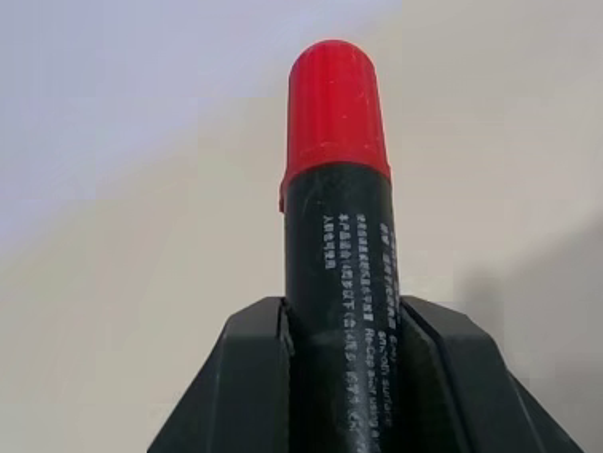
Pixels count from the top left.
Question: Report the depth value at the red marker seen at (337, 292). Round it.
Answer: About 9cm.

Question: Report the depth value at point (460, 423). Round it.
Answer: About 6cm.

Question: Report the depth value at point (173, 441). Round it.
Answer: About 6cm.

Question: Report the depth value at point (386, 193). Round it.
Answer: About 10cm.

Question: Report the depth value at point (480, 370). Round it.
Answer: About 7cm.

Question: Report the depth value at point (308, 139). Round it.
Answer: About 10cm.

